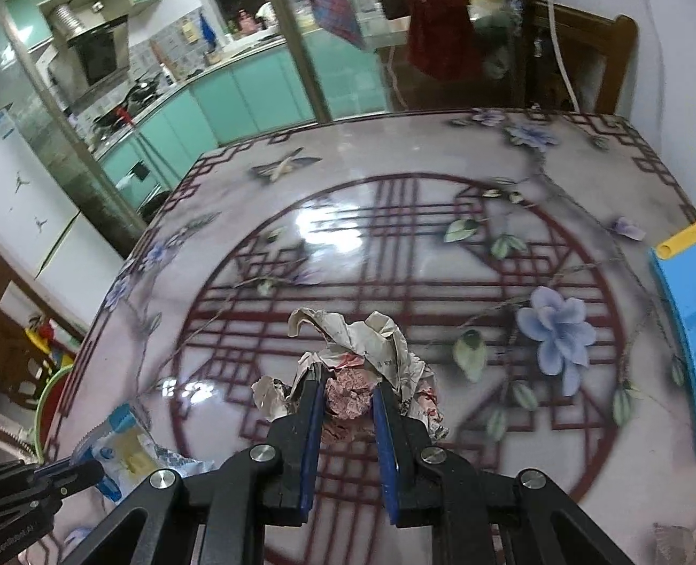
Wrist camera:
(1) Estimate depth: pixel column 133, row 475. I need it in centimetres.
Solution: Approximately 16.9 centimetres
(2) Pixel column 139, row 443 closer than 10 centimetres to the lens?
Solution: No
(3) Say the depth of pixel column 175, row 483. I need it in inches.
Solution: Approximately 2.3 inches
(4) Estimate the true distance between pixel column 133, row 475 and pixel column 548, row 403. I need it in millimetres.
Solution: Approximately 306 millimetres
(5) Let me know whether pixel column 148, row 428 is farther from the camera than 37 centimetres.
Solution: No
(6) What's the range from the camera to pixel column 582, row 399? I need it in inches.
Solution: Approximately 7.3 inches
